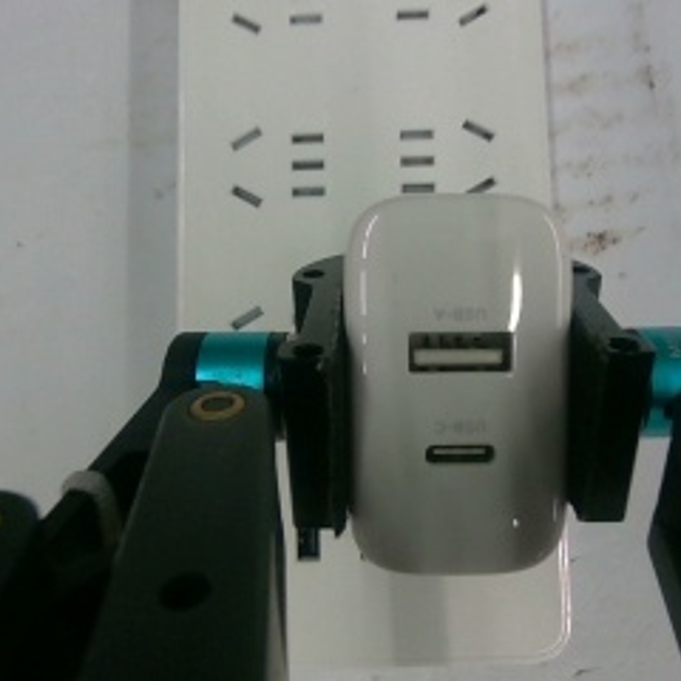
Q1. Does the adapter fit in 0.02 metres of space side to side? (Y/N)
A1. N

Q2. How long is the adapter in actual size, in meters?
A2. 0.057 metres

